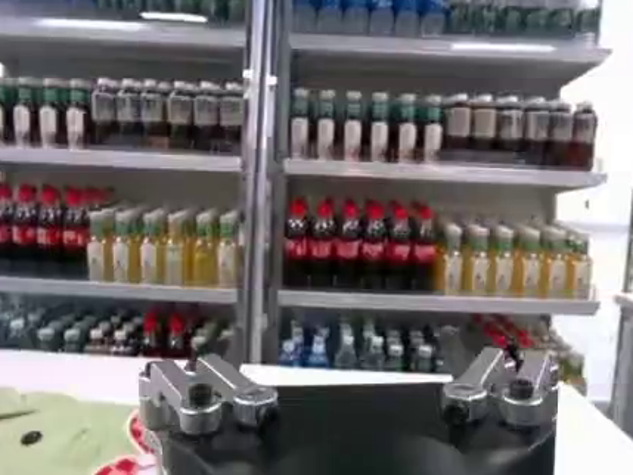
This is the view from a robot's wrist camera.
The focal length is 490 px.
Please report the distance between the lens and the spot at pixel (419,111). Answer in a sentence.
Seen from the camera, the spot at pixel (419,111) lies at a depth of 1.35 metres.

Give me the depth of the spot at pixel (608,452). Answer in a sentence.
As far as I can tell, the spot at pixel (608,452) is 0.45 metres from the camera.

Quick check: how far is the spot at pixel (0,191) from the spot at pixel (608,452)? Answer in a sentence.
The spot at pixel (0,191) and the spot at pixel (608,452) sit about 1.61 metres from each other.

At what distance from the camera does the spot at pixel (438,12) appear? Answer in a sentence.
The camera's distance to the spot at pixel (438,12) comes out to 1.35 metres.

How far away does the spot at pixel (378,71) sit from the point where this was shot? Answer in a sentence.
Measured from the camera, the spot at pixel (378,71) is 1.52 metres away.

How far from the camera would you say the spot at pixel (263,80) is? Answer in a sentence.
The distance between the lens and the spot at pixel (263,80) is 1.25 metres.

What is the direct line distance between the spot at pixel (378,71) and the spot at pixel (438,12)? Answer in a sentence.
From the spot at pixel (378,71) to the spot at pixel (438,12) it is 0.25 metres.

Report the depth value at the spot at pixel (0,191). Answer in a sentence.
The distance between the lens and the spot at pixel (0,191) is 1.46 metres.

